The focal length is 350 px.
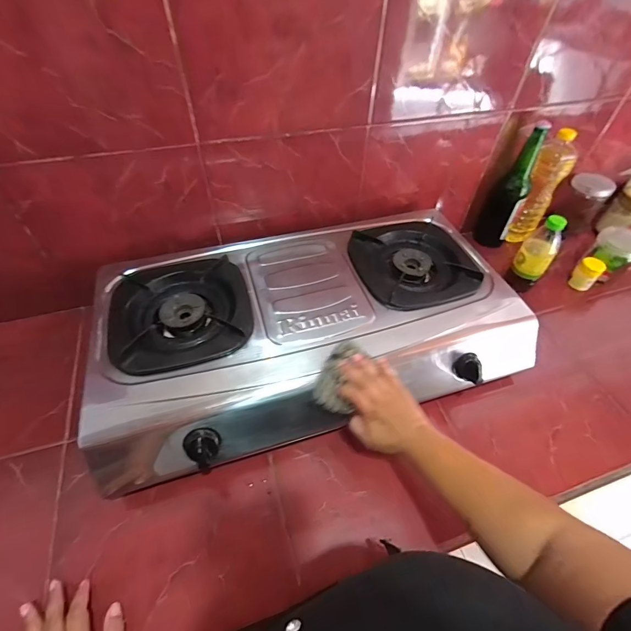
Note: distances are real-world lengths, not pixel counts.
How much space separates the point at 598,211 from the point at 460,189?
0.43 meters

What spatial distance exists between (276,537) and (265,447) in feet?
0.42

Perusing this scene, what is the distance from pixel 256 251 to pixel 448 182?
50.9 centimetres

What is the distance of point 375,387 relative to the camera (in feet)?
1.58

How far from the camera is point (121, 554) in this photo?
458mm

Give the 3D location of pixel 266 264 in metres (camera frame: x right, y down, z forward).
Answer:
(-0.091, -0.094, 0.641)

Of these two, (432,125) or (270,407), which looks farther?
(432,125)

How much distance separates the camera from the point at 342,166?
668 millimetres

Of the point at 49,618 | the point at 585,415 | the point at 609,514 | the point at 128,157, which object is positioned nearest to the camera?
the point at 49,618

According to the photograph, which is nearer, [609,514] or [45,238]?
[45,238]

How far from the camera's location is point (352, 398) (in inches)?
18.76

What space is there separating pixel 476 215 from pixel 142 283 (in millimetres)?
811

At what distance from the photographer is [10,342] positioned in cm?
64.2

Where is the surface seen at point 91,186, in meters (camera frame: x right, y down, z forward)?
(-0.366, -0.211, 0.564)

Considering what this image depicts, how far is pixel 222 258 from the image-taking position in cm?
62.2

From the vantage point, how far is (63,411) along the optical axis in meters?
0.59

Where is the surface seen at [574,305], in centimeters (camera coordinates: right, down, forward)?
(60.2, -2.2, 80.2)

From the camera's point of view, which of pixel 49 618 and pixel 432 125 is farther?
pixel 432 125

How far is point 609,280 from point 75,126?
3.650 ft

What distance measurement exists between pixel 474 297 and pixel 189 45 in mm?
570

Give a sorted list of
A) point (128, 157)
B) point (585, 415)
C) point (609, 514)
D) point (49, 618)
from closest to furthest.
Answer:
1. point (49, 618)
2. point (128, 157)
3. point (585, 415)
4. point (609, 514)

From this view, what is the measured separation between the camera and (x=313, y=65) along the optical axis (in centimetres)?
52.2

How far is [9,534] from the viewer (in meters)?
0.49
